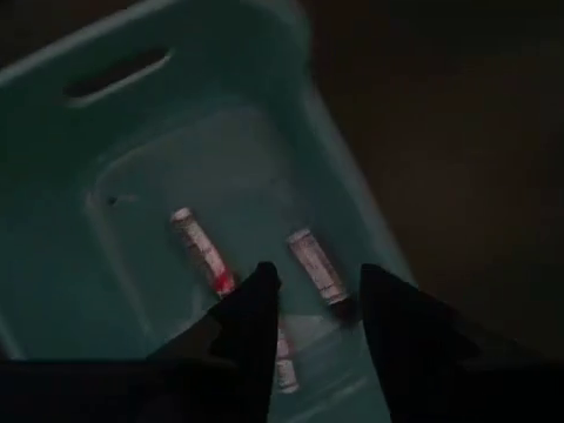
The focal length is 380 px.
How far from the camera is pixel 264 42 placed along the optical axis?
110mm

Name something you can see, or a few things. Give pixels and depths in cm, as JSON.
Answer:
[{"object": "teal tray", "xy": [7, 176], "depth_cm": 11.0}]

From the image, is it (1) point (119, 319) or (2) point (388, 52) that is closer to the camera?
(1) point (119, 319)

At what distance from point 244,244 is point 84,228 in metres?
0.060

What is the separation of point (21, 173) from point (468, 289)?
17.6cm

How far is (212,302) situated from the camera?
0.149m

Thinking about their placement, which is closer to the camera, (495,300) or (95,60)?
(95,60)

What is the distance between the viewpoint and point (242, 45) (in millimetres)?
114

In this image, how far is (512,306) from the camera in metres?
0.169

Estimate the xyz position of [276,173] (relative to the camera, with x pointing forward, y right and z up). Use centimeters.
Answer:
(15.2, -0.2, 1.5)

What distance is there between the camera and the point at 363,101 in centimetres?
16.5

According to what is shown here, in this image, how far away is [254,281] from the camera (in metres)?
0.092

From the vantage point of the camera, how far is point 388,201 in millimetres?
165

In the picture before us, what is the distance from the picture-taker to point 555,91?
173mm

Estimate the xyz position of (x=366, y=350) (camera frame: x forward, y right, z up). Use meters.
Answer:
(0.151, 0.033, -0.056)

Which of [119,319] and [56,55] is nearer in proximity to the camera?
[56,55]

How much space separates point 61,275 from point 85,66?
0.218 ft
